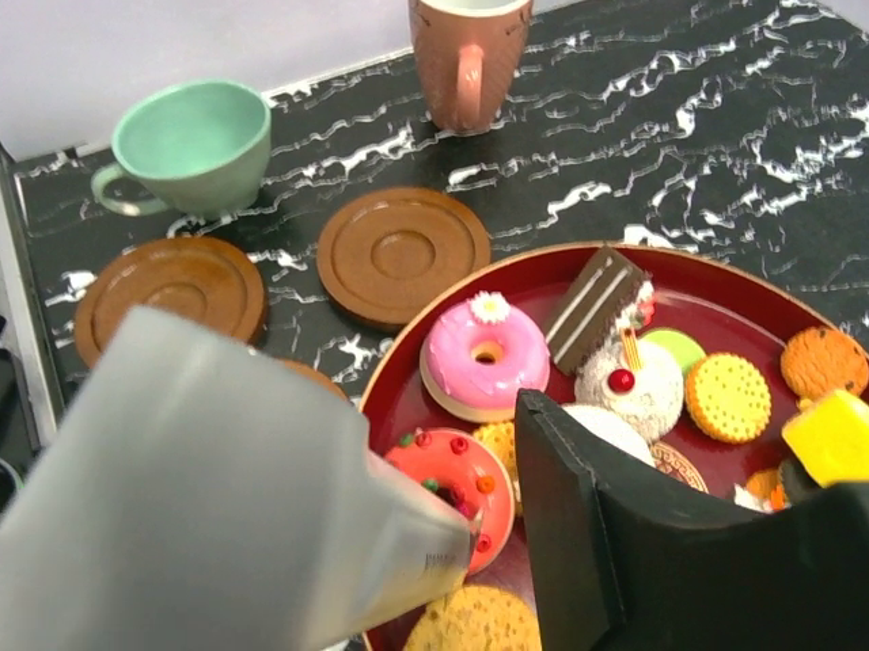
Which is closer to the gripper's jaws: the teal cup at (190, 134), or the brown saucer at (402, 243)?
1: the teal cup
2: the brown saucer
-> 2
